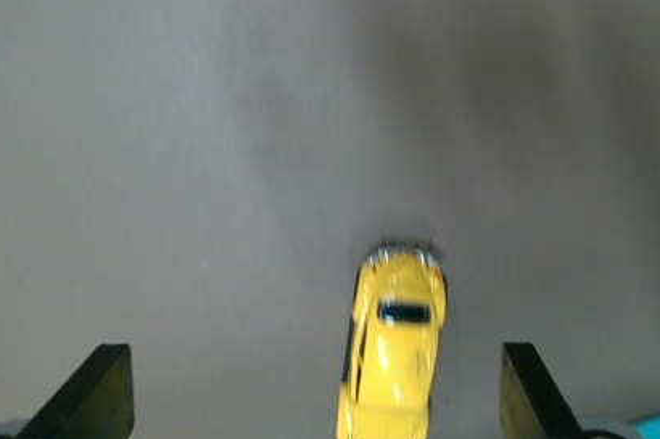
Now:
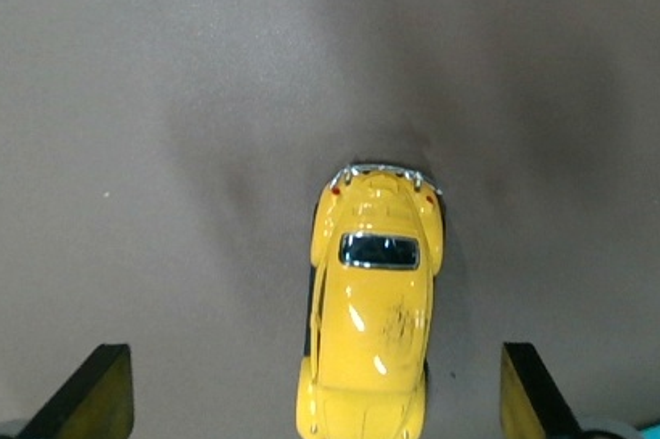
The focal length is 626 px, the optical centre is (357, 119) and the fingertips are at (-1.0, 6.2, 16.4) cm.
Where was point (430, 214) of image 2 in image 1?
[438, 287]
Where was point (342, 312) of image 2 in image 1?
[375, 354]
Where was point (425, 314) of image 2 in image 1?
[433, 356]
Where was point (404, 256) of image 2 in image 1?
[420, 317]
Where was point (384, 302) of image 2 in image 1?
[405, 348]
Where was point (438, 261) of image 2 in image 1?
[442, 319]
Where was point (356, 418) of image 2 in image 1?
[381, 430]
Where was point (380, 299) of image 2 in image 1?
[402, 346]
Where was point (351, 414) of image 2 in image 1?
[377, 426]
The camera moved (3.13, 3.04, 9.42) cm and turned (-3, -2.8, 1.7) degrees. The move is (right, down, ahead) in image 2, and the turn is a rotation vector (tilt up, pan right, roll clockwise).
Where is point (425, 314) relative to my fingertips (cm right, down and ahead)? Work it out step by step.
Match in image 1: (433, 356)
Lens distortion: small
Without the rotation = (433, 356) rotated by (3, 2.8, -1.7) degrees = (469, 318)
Parallax in x = 469 − 425 = 44 px
Pixels from centre = 469 − 357 = 112 px
Depth = (focal length × move right − pixels from centre × move ahead) ÷ parallax = (626 × 3.13 − 112 × 9.42) ÷ 44 = (1959.38 − 1055.04) ÷ 44 = 904.34 ÷ 44 = 20.6 cm
Right of the camera = (x − centre x) × depth ÷ focal length = (425 − 357) × 20.6 ÷ 626 = 2.2 cm
Down from the camera = (y − centre y) × depth ÷ focal length = (314 − 119) × 20.6 ÷ 626 = 6.4 cm
Offset = (right, down, depth) − fingertips = (2.2, 6.4, 20.6) − (-1.0, 6.2, 16.4) = (3.2, 0.2, 4.2) cm
Between the fingers? no
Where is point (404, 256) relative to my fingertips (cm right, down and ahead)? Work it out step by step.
Match in image 1: (420, 317)
Lens distortion: small
Without the rotation = (420, 317) rotated by (3, 2.8, -1.7) degrees = (455, 280)
Parallax in x = 455 − 404 = 51 px
Pixels from centre = 455 − 357 = 98 px
Depth = (focal length × move right − pixels from centre × move ahead) ÷ parallax = (626 × 3.13 − 98 × 9.42) ÷ 51 = (1959.38 − 923.16) ÷ 51 = 1036.22 ÷ 51 = 20.3 cm
Right of the camera = (x − centre x) × depth ÷ focal length = (404 − 357) × 20.3 ÷ 626 = 1.5 cm
Down from the camera = (y − centre y) × depth ÷ focal length = (256 − 119) × 20.3 ÷ 626 = 4.4 cm
Offset = (right, down, depth) − fingertips = (1.5, 4.4, 20.3) − (-1.0, 6.2, 16.4) = (2.5, -1.8, 3.9) cm
Between the fingers? no
